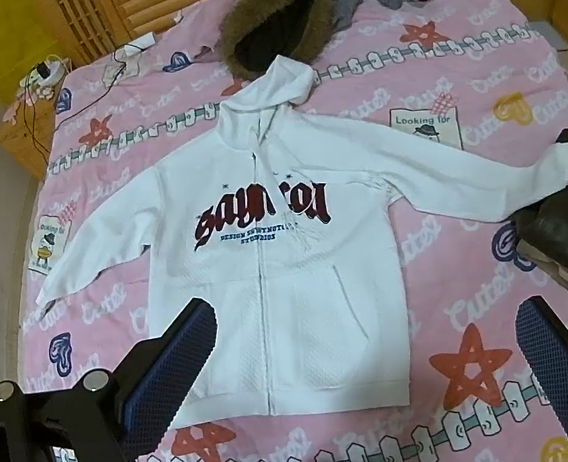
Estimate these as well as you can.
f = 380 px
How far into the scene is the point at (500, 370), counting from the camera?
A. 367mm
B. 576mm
B
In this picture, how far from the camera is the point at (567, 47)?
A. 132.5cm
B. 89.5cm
A
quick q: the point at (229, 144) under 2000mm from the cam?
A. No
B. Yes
B
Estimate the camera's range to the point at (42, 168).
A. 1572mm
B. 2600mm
A
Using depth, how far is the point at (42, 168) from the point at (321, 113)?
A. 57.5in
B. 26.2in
A
